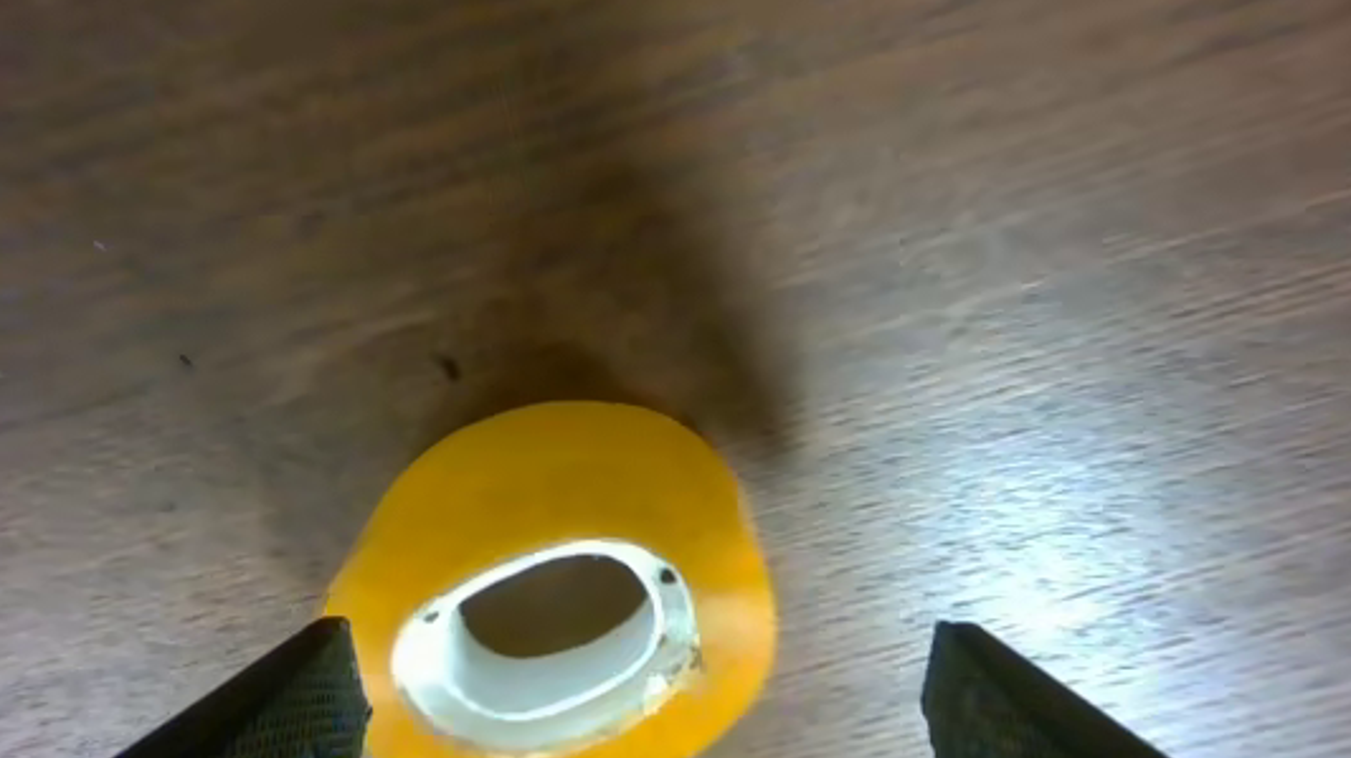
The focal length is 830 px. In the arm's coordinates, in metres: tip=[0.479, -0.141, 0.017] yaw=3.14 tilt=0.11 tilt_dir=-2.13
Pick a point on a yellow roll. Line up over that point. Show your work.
Yellow roll: pixel (556, 607)
Spot straight below the gripper: (643, 611)
Error right in the image ≈ -0.012 m
Error up in the image ≈ -0.010 m
Image right, in the arm's axes = (cos(yaw), sin(yaw)) = (cos(3.14), sin(3.14)) = (-1.000, 0.002)
Image up, in the arm's axes = (-sin(yaw), cos(yaw)) = (-0.002, -1.000)
Move = error right × image right + error up × image up = -0.012 × (-1.000, 0.002) + (-0.010) × (-0.002, -1.000) = (0.012, 0.010) m
Goal = tip + move = (0.479, -0.141) + (0.012, 0.010) = (0.491, -0.131) m
Distance to move = √(0.012² + 0.010²) = 0.016 m
Lined up before the move (within 0.02 m)? 0.016 < 0.02, so yes
